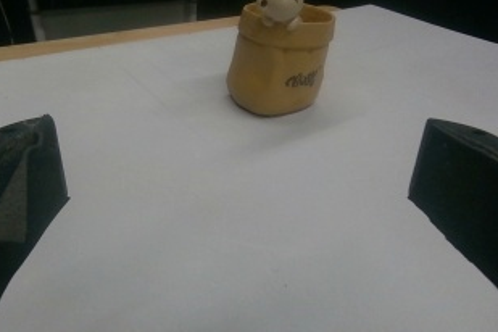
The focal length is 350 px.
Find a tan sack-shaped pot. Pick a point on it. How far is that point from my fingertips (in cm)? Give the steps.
Where the fingertips would meet: at (236, 136), depth ≈ 10.8 cm
Tan sack-shaped pot: at (278, 62), depth ≈ 26.9 cm
Forward = object depth - fingertip depth = 26.9 - 10.8 = 16.1 cm
Right of the fingertips ≈ 3.9 cm
Down from the fingertips ≈ -6.5 cm
Straight-line distance = √(forward² + right² + down²) = √(16.1² + 3.9² + (-6.5)²) = 17.8 cm
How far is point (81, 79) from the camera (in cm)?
33.2
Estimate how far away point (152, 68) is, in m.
0.364
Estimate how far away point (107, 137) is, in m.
0.257
